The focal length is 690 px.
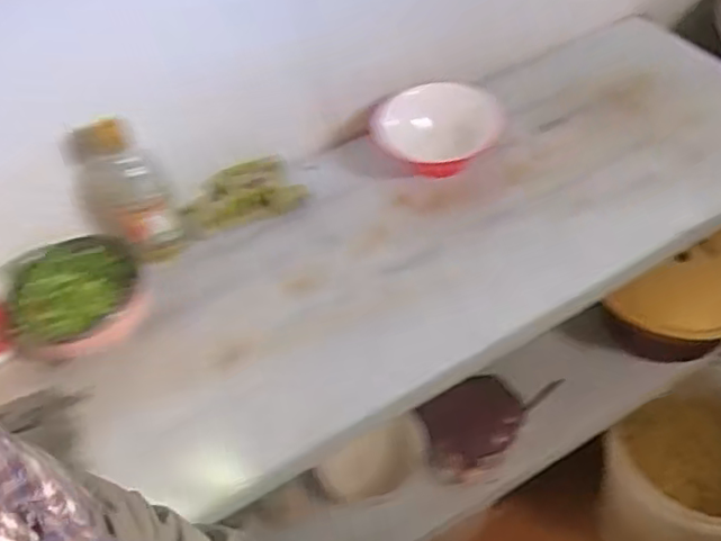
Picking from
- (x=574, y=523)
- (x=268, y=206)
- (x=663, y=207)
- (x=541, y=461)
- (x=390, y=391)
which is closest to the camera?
(x=390, y=391)

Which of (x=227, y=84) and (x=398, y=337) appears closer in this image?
(x=398, y=337)

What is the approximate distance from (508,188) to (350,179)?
0.713ft

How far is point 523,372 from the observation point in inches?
42.32

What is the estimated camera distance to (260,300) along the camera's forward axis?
0.824 meters

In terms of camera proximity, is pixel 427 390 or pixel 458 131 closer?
pixel 427 390

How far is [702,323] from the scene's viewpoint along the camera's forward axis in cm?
95.9

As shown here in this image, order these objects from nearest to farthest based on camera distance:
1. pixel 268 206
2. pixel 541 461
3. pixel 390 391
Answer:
pixel 390 391, pixel 268 206, pixel 541 461

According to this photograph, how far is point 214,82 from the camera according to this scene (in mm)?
963

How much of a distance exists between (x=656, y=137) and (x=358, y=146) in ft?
1.366

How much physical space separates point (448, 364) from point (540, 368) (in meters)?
0.401

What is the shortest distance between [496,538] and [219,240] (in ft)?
2.765

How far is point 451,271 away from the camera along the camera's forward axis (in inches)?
32.02

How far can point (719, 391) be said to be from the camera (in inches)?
47.41

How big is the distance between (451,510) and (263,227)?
18.67 inches

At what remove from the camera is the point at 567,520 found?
129.8cm

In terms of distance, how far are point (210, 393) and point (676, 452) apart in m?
0.919

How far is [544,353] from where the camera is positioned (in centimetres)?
108.5

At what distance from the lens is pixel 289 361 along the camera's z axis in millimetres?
755

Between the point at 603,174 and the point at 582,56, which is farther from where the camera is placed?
the point at 582,56

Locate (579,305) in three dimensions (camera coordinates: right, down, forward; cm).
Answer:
(25.3, 4.0, 77.5)

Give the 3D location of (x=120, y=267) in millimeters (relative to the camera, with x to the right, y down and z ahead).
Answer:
(-270, -3, 813)

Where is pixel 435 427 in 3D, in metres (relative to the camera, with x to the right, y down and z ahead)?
(0.109, 0.226, 0.978)
